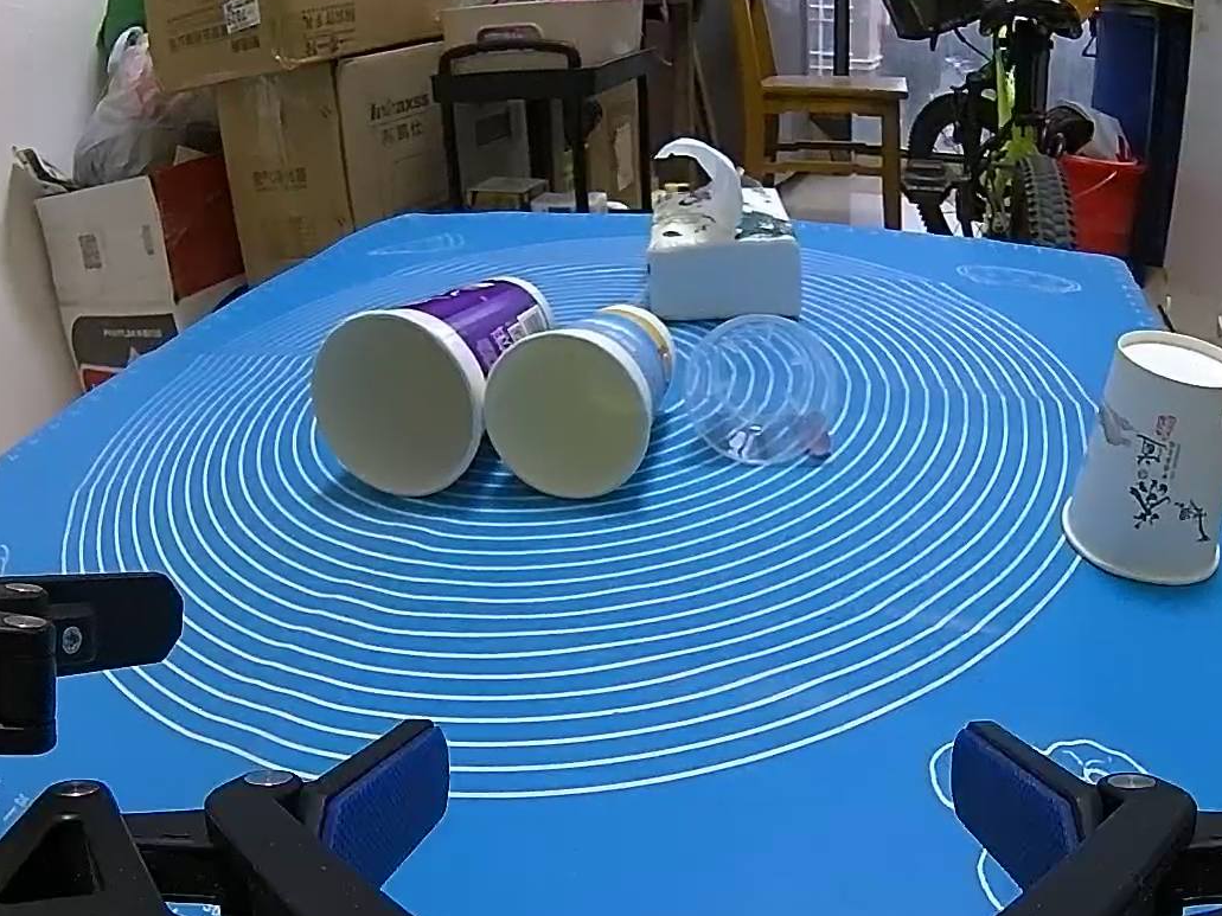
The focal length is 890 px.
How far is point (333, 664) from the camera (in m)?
0.26
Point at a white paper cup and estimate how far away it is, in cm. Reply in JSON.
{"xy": [1153, 485], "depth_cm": 27.3}
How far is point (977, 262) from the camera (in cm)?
59.3
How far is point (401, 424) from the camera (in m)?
0.33
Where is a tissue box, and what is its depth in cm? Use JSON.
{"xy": [705, 276], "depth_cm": 47.7}
